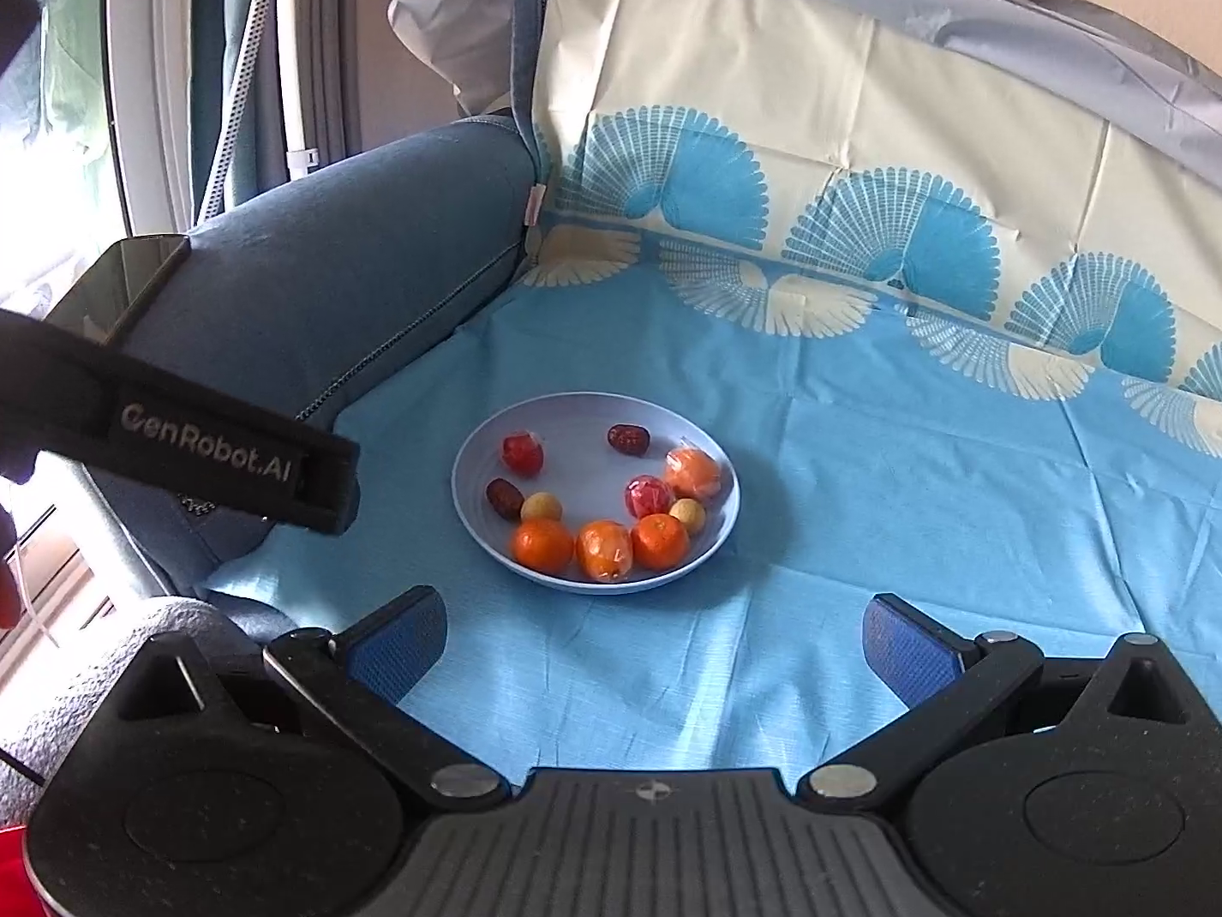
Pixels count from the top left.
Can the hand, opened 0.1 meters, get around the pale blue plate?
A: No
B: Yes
A
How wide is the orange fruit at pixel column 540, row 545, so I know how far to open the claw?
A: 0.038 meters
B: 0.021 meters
A
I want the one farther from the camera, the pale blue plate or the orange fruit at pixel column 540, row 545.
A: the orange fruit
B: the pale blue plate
B
